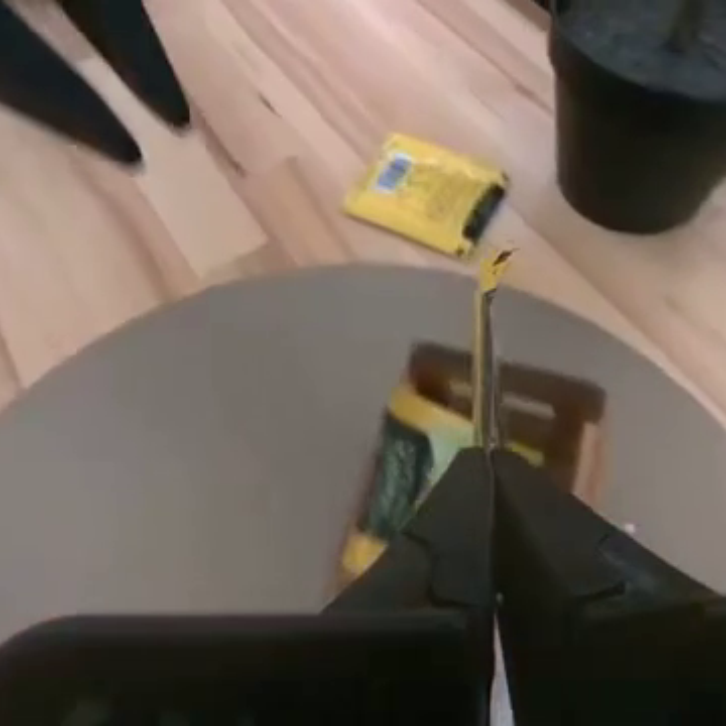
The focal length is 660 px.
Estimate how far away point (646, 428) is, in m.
0.29
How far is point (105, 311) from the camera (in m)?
0.32
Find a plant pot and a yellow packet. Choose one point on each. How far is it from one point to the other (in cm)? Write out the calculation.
Plant pot: at (654, 140), depth ≈ 28.0 cm
Yellow packet: at (428, 192), depth ≈ 35.3 cm
Offset in the image plane ≈ 9.7 cm
Depth offset = 35.3 - 28.0 = 7.3 cm
Straight-line distance = √(offset in the image plane² + depth offset²) = √(9.7² + 7.3²) = 12.1 cm
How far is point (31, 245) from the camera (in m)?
0.34
